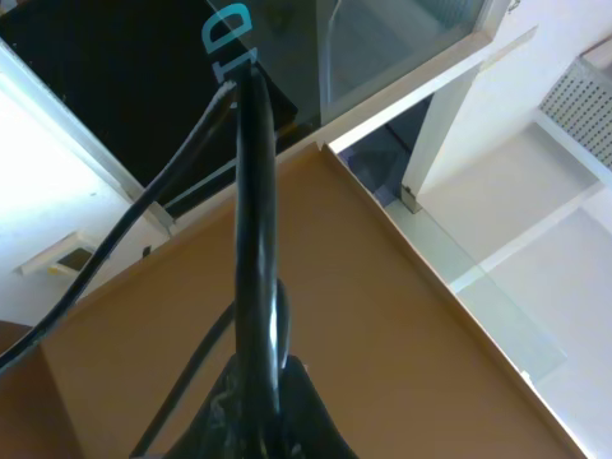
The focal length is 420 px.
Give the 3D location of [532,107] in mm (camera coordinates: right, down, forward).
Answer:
(995, -538, 1902)

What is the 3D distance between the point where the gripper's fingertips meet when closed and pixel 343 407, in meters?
0.762

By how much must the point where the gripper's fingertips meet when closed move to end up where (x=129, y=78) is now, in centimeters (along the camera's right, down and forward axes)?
(-26.2, -26.5, 51.7)

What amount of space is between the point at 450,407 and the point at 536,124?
73.35 inches

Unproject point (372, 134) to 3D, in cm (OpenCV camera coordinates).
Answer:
(55.3, -79.7, 353.0)

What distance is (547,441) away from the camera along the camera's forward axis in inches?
28.78

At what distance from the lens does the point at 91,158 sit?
24.68 inches

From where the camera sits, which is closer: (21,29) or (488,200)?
(21,29)

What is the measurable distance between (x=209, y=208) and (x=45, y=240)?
0.380m

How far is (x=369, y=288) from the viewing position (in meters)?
0.863

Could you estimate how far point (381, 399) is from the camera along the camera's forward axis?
2.574ft

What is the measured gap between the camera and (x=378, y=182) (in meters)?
3.384

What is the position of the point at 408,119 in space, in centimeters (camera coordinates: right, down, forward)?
(85.7, -93.0, 356.6)

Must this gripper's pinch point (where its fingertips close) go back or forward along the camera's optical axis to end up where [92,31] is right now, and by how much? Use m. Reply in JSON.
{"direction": "forward", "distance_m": 0.430}

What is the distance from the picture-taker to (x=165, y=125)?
737 millimetres

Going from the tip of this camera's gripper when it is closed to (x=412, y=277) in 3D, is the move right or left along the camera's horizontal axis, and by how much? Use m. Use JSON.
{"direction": "right", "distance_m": 0.224}

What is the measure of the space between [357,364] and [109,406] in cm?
53.3

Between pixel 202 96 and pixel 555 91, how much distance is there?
1.690 metres

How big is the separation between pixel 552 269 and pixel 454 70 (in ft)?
4.466

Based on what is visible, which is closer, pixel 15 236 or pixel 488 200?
pixel 15 236

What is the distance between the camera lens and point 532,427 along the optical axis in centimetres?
74.1

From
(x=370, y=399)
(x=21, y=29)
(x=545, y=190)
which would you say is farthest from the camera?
(x=545, y=190)

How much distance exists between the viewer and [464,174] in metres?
2.099

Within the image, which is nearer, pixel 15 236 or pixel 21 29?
pixel 21 29

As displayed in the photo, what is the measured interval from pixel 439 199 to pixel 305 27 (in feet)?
4.816

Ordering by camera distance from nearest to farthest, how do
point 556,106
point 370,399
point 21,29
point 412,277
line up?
point 21,29, point 370,399, point 412,277, point 556,106

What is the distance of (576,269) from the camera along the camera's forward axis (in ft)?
6.736
